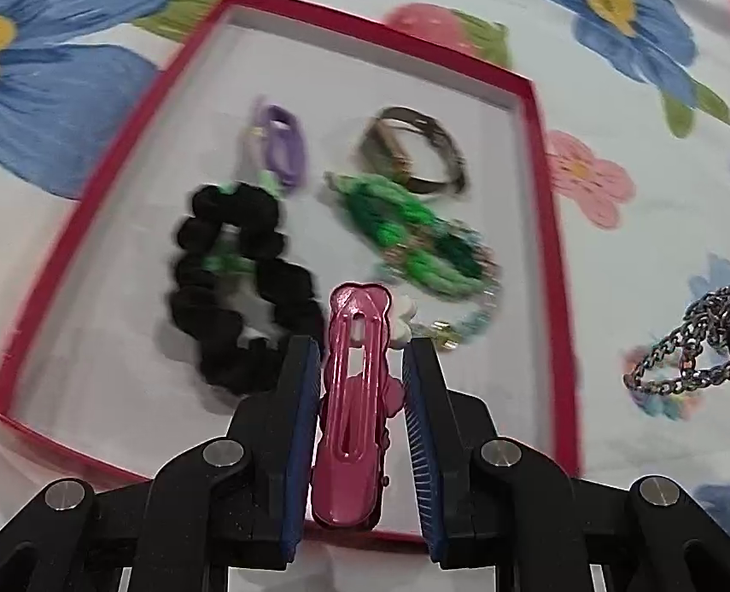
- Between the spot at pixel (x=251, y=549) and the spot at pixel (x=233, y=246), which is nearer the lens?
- the spot at pixel (x=251, y=549)
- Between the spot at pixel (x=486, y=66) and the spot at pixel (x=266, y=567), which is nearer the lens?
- the spot at pixel (x=266, y=567)
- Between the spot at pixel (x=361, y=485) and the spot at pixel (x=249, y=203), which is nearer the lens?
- the spot at pixel (x=361, y=485)
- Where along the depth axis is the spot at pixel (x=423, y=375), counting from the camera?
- 0.108 meters
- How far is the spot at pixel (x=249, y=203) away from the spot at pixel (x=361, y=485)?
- 0.126 meters
